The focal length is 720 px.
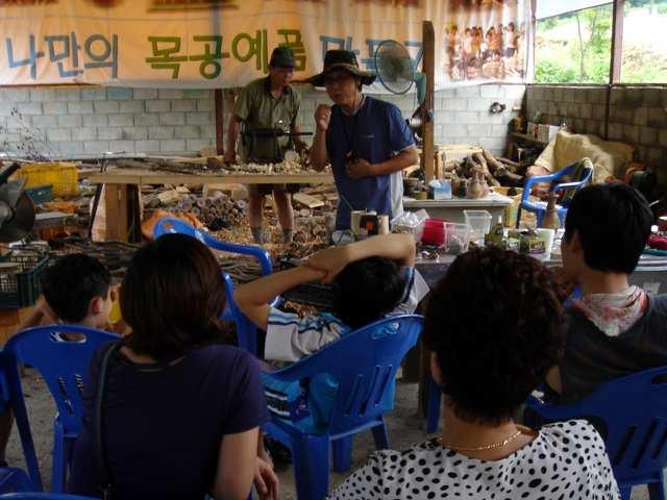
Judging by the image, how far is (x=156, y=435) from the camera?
1.54m

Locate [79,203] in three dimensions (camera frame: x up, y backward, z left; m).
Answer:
(0.54, -8.43, 2.96)

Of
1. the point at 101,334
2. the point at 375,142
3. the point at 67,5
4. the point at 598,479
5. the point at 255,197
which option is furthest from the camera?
the point at 67,5

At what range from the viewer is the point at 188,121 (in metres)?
10.4

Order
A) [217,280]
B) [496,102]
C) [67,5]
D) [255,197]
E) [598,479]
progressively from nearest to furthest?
[598,479]
[217,280]
[255,197]
[67,5]
[496,102]

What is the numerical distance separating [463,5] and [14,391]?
28.9 ft

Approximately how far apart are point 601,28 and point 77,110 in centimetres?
709

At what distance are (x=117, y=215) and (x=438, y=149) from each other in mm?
4939

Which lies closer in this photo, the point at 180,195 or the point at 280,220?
the point at 280,220

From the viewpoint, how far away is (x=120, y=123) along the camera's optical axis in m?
10.2

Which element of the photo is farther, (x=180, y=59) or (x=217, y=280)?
(x=180, y=59)

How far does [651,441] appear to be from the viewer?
202 centimetres

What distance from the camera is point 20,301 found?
396cm

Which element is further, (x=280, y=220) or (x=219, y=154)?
(x=219, y=154)

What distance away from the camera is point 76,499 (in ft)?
4.11

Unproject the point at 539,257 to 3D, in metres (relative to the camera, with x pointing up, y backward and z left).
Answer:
(-0.03, -3.16, -0.90)

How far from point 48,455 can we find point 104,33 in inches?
281

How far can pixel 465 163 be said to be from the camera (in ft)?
32.6

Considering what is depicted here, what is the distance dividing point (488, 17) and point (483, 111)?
4.83 ft

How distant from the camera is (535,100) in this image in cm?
1067

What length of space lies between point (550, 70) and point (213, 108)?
5004mm

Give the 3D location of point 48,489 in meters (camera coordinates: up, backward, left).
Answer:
(-0.93, -2.80, 1.10)

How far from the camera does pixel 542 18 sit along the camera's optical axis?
34.9 feet
